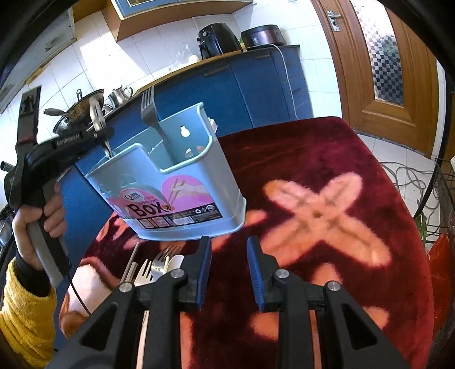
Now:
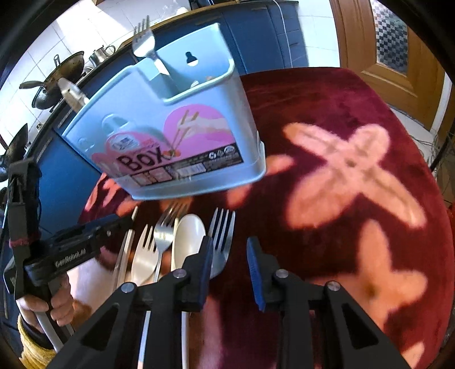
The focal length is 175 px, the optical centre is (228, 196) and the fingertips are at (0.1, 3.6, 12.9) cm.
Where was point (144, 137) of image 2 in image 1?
[148, 194]
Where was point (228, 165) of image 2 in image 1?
[211, 219]
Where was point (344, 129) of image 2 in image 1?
[317, 183]
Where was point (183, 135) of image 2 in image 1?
[175, 196]
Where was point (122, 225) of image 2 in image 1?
[127, 258]
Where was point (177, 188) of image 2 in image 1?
[173, 233]
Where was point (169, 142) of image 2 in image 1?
[165, 199]
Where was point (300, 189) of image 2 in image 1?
[266, 239]
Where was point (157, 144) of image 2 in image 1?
[157, 200]
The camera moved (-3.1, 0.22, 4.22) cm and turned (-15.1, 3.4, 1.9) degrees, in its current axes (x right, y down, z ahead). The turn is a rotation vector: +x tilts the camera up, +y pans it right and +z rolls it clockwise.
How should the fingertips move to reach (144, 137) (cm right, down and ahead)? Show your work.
Same point in image 1: (148, 194)
Lens distortion: too large to triangulate
Depth ≈ 11.9 cm
Right of the camera ≈ -6.5 cm
Down from the camera ≈ -4.6 cm
From the fingertips = (right, down, depth) - fingertips = (-6.5, -4.6, 11.9) - (0.1, 3.6, 12.9) = (-6.6, -8.2, -1.0) cm
Between the fingers? no
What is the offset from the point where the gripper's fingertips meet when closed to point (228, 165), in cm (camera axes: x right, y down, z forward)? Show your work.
Same point in image 1: (211, 219)
Lens distortion: small
Corrected for the turn = (211, 219) rotated by (15.1, -3.4, -1.9) degrees = (200, 173)
Disparity in x = 200 - 228 = -28 px
Pixels from centre = 200 - 228 = -28 px
Depth = (focal length × move right - pixels from centre × move ahead) / disparity = (175 × (-3.1) - (-28) × 4.22) / (-28) = (-542.5 - (-118.16)) / (-28) = -424.34 / (-28) = 15.2 cm
Right of the camera = (x - centre x) × depth / focal length = (228 - 228) × 15.2 / 175 = 0.0 cm
Down from the camera = (y - centre y) × depth / focal length = (165 - 196) × 15.2 / 175 = -2.7 cm
From the fingertips = (right, down, depth) - fingertips = (0.0, -2.7, 15.2) - (0.1, 3.6, 12.9) = (-0.1, -6.3, 2.3) cm
Between the fingers? no
